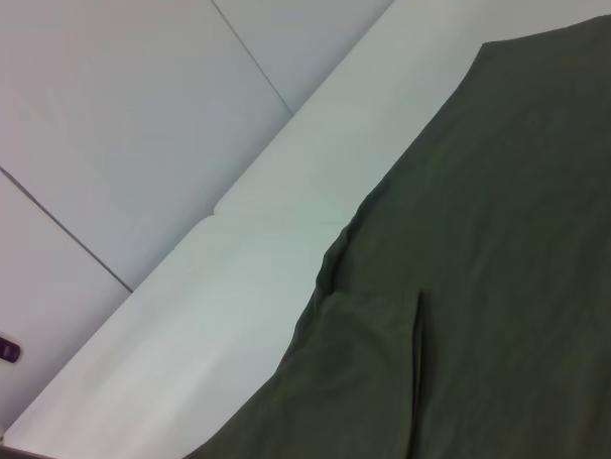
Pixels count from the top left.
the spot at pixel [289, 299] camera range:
60.9 cm
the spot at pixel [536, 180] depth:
51.3 cm
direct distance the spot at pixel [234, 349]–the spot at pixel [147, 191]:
36.1 cm
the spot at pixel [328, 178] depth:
75.6 cm
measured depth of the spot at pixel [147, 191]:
87.8 cm
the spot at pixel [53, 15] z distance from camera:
77.8 cm
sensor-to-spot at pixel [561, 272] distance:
42.4 cm
